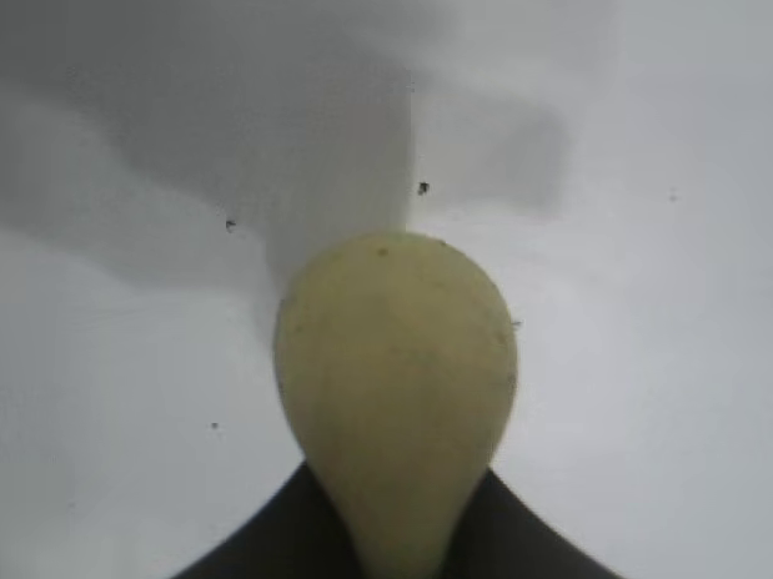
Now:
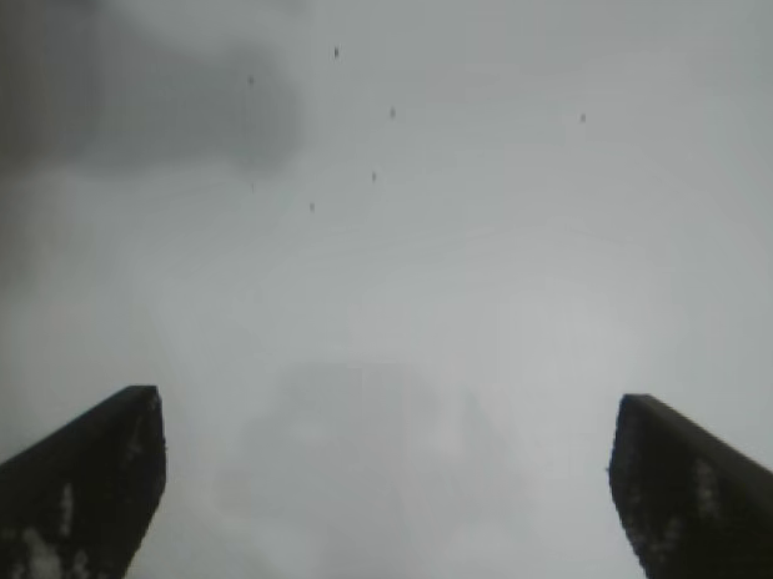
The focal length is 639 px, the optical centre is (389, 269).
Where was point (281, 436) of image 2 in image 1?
out of view
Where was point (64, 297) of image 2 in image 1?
out of view
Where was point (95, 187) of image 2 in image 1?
out of view
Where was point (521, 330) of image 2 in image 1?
out of view
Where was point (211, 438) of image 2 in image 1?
out of view
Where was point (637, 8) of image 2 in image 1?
out of view
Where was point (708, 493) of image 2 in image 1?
on the gripper
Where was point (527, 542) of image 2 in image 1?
out of view
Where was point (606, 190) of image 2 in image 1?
out of view
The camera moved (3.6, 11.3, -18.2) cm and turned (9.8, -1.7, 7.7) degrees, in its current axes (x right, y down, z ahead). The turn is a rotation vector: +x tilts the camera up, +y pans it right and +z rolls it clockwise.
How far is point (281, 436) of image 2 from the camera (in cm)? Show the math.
In image 1: out of view, so can't triangulate
Depth: about 36.1 cm
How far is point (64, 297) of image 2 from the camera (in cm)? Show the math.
In image 1: out of view, so can't triangulate
Depth: about 34.8 cm
